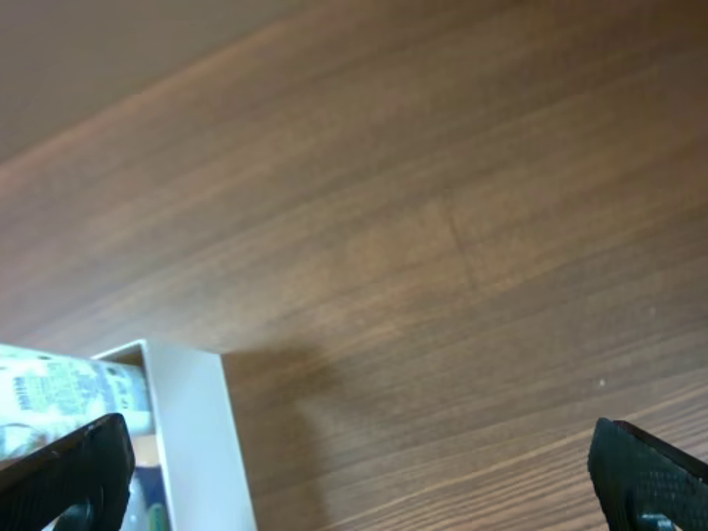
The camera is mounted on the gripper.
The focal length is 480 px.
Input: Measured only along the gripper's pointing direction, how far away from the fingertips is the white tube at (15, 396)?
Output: 13.4 cm along the approach axis.
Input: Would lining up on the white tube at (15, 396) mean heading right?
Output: No.
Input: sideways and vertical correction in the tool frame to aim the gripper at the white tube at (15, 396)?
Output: The gripper should go 19.8 cm left and 10.4 cm down.
